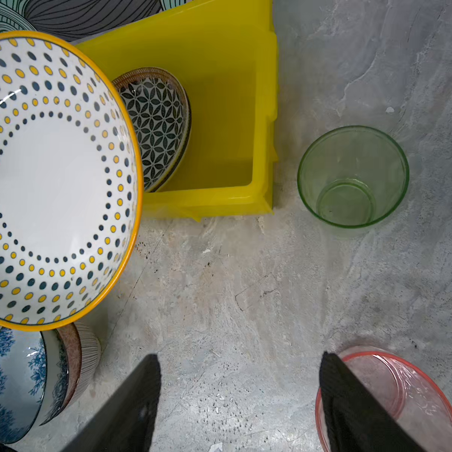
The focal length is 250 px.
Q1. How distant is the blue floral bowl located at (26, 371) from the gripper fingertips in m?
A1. 0.368 metres

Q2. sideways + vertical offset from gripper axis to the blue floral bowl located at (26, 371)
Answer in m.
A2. left by 0.263 metres, then down by 0.211 metres

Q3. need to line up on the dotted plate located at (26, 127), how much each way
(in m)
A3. left by 0.178 metres, then up by 0.058 metres

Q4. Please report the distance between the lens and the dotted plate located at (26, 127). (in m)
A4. 0.216 metres

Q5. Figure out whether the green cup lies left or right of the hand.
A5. right

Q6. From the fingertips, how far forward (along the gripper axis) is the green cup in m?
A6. 0.212 metres

